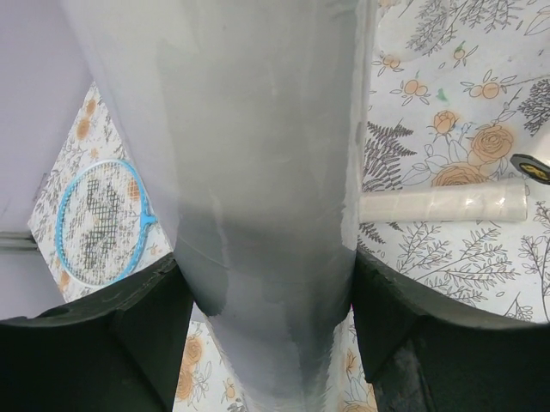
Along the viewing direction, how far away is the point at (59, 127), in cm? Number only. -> 60.8
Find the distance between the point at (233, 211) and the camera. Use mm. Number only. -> 78
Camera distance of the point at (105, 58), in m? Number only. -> 0.063
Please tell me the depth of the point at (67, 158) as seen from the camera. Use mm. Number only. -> 601
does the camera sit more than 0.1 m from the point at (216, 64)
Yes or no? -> No.
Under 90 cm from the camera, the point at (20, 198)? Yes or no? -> Yes.
